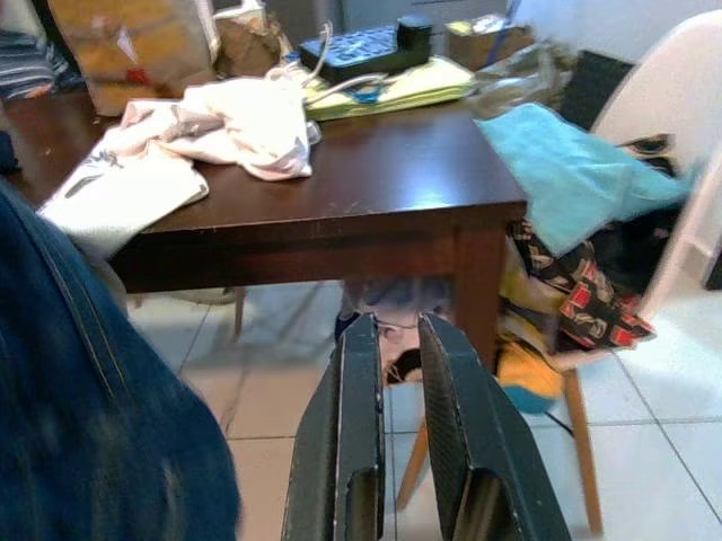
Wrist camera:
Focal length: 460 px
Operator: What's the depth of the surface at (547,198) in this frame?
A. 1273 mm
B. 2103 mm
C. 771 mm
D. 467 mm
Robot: D.
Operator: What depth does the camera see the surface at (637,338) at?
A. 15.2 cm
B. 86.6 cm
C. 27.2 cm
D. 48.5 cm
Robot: D.
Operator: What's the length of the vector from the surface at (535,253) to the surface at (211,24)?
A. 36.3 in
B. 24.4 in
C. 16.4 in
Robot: B.
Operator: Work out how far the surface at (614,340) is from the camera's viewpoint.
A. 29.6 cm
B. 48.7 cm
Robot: B.
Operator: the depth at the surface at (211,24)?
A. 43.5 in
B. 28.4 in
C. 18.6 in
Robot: B.
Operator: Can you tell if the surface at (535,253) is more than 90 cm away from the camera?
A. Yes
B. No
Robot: B.
